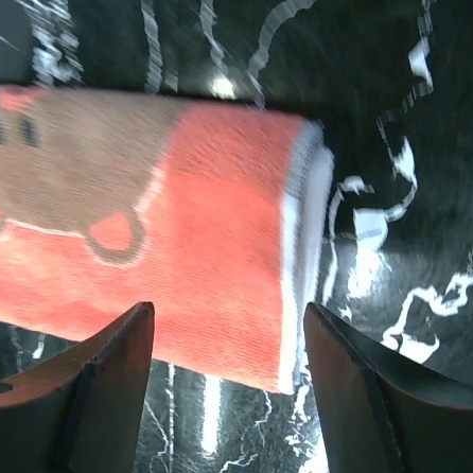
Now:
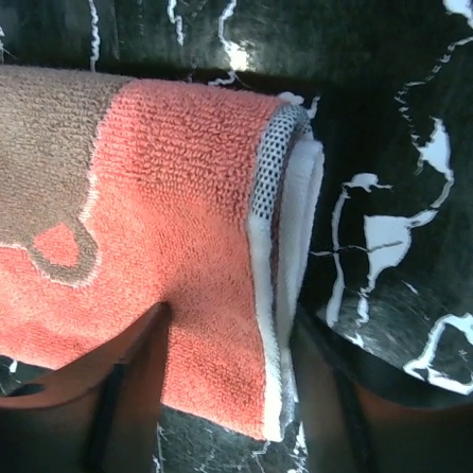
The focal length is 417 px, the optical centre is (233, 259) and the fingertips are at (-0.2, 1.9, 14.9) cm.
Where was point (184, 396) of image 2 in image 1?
[210, 361]
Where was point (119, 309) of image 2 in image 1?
[158, 286]
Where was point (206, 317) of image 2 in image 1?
[236, 289]
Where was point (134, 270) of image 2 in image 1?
[176, 252]
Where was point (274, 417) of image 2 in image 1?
[288, 372]
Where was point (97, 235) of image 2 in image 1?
[149, 223]
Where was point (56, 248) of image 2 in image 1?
[110, 235]
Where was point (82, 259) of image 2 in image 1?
[132, 243]
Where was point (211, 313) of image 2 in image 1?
[241, 285]
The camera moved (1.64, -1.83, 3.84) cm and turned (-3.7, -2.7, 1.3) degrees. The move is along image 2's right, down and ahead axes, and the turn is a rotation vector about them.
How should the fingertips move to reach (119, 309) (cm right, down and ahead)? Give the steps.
Same point in image 1: (158, 286)
Lens distortion: small
Without the rotation = (158, 286) rotated by (3.7, 2.7, -1.3) degrees = (179, 260)
Shift in x = 179 - 119 = 60 px
Pixels from centre = 179 - 233 = -54 px
Depth = (focal length × move right - pixels from centre × move ahead) / shift = (417 × 1.64 - (-54) × 3.84) / 60 = (683.88 - (-207.36)) / 60 = 891.24 / 60 = 14.9 cm
Right of the camera = (x - centre x) × depth / focal length = (119 - 233) × 14.9 / 417 = -4.1 cm
Down from the camera = (y - centre y) × depth / focal length = (309 - 259) × 14.9 / 417 = 1.8 cm
Offset = (right, down, depth) - fingertips = (-4.1, 1.8, 14.9) - (-0.2, 1.9, 14.9) = (-3.9, -0.1, 0.0) cm
Would the fingertips close on that exact spot? maybe
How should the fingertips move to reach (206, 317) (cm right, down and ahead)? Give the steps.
Same point in image 1: (236, 289)
Lens distortion: small
Without the rotation = (236, 289) rotated by (3.7, 2.7, -1.3) degrees = (256, 262)
Shift in y = 262 - 317 = -55 px
Pixels from centre = 262 - 259 = 3 px
Depth = (focal length × move down - pixels from centre × move ahead) / shift = (417 × (-1.83) - 3 × 3.84) / (-55) = (-763.11 - 11.52) / (-55) = -774.63 / (-55) = 14.1 cm
Right of the camera = (x - centre x) × depth / focal length = (206 - 233) × 14.1 / 417 = -0.9 cm
Down from the camera = (y - centre y) × depth / focal length = (317 - 259) × 14.1 / 417 = 2.0 cm
Offset = (right, down, depth) - fingertips = (-0.9, 2.0, 14.1) - (-0.2, 1.9, 14.9) = (-0.7, 0.1, -0.8) cm
Would the fingertips close on that exact spot? yes
